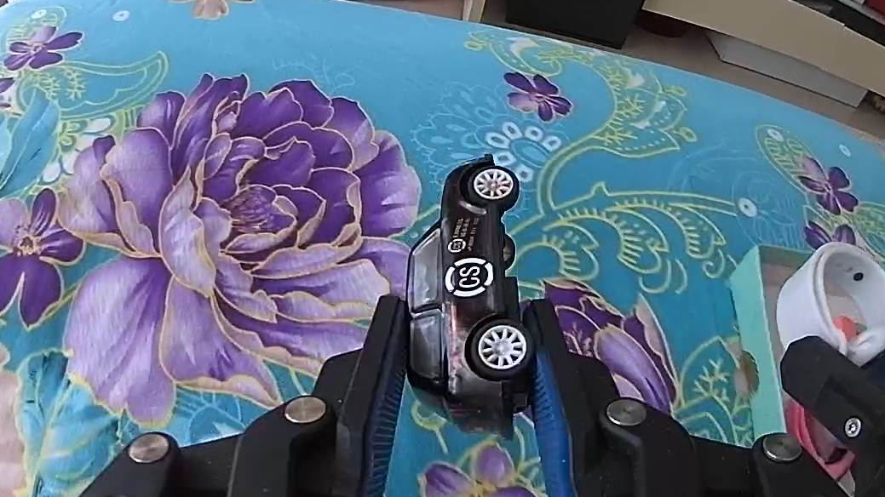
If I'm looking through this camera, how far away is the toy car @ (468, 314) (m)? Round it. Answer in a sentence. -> The depth is 0.11 m.
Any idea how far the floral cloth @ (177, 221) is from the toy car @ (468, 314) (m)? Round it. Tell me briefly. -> Estimated: 0.18 m.
